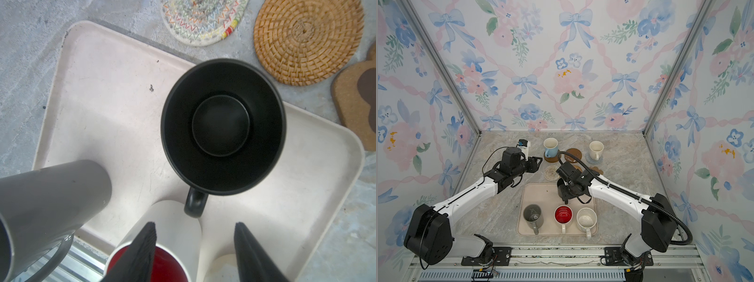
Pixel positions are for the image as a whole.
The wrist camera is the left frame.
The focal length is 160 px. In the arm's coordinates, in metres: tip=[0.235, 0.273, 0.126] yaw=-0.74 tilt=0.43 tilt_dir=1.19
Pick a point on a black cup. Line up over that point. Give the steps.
Black cup: pixel (222, 127)
Spot straight below the gripper: (199, 205)
Gap right in the image ~ 0.020 m
Gap up in the image ~ 0.059 m
Image right, in the arm's axes = (cos(yaw), sin(yaw)) = (cos(-0.74), sin(-0.74)) = (0.738, -0.674)
Image up, in the arm's axes = (-sin(yaw), cos(yaw)) = (0.674, 0.738)
Move = gap right * image right + gap up * image up = 0.020 * (0.738, -0.674) + 0.059 * (0.674, 0.738) = (0.055, 0.030) m
Goal = tip + move = (0.235, 0.273) + (0.055, 0.030) = (0.290, 0.303) m
Length of the move = sqrt(0.055**2 + 0.030**2) = 0.063 m
Already lined up (within 0.02 m)? 0.063 >= 0.02, so no
